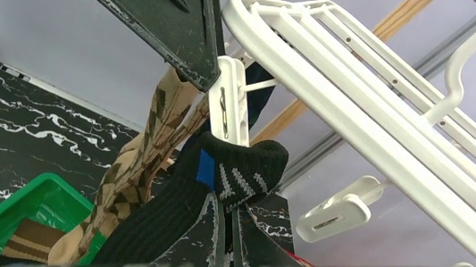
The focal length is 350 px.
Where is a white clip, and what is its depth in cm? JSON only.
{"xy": [344, 212], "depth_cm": 17.2}
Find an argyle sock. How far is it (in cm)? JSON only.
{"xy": [229, 171], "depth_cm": 12.7}
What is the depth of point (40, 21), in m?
0.62
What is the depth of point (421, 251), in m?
0.57
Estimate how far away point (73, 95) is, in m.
0.70
